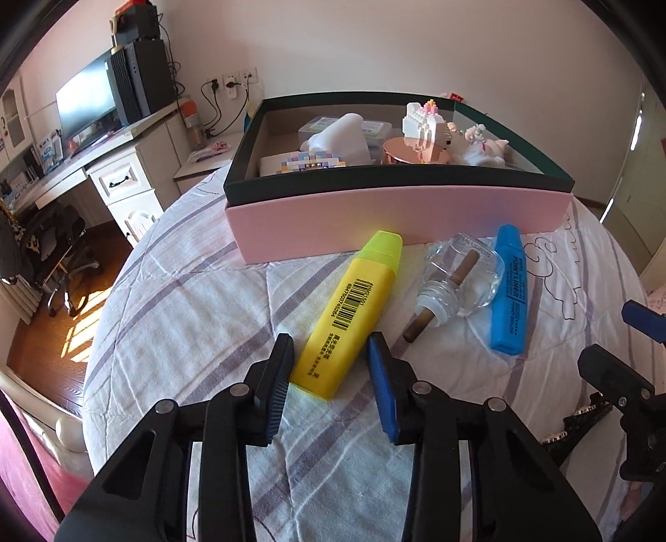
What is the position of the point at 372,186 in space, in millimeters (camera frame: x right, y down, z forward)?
(24, -48, 131)

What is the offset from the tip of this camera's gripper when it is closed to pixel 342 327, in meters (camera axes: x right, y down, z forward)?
(0.007, -0.011, -0.017)

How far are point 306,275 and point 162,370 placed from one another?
100 mm

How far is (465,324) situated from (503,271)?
0.040 meters

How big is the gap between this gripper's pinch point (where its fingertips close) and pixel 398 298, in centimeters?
4.5

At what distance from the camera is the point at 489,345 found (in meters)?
0.115

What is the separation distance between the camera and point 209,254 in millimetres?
164

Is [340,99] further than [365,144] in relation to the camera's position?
Yes

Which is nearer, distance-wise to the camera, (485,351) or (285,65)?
(485,351)

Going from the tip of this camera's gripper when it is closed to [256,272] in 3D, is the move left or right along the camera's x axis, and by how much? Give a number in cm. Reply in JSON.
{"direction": "left", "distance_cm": 4.4}

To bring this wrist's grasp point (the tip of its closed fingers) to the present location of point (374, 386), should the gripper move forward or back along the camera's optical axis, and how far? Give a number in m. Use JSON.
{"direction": "back", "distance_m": 0.034}

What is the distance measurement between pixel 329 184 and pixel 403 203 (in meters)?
0.045

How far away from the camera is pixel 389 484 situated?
0.077 m

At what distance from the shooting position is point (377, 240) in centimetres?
14.5

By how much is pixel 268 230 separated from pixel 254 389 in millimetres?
92

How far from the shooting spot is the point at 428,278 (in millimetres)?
131

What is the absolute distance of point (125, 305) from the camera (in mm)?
137

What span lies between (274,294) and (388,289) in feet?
0.204

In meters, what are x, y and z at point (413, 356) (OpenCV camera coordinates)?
(0.042, 0.039, 0.115)

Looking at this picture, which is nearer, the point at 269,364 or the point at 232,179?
the point at 269,364

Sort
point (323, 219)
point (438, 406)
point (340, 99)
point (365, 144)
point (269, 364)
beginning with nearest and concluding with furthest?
point (438, 406) < point (269, 364) < point (323, 219) < point (365, 144) < point (340, 99)

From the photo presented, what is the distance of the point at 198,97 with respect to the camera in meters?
0.930

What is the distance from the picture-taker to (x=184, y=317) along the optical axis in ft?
0.431

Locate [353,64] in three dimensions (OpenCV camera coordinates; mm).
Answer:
(121, -998, 916)

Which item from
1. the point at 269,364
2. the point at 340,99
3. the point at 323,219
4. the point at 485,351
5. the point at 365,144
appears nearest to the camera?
the point at 269,364

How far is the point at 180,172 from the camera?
914mm
